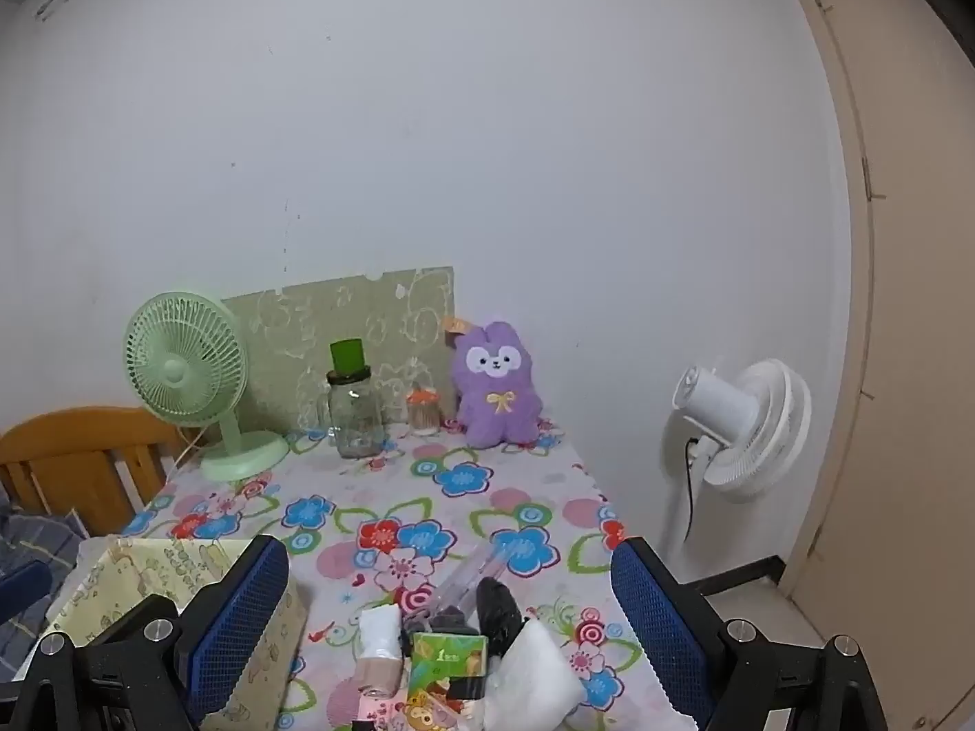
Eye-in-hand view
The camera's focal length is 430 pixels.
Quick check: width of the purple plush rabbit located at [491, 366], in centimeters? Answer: Roughly 12.2 cm.
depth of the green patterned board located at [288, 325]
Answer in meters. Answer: Roughly 0.743 m.
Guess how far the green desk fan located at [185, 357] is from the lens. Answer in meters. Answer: Roughly 0.520 m.
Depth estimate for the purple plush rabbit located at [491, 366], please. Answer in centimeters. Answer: Roughly 68.7 cm.
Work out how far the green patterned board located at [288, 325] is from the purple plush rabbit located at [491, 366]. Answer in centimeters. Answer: Roughly 38.5 cm.
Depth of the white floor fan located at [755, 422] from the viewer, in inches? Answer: Roughly 24.7 in.
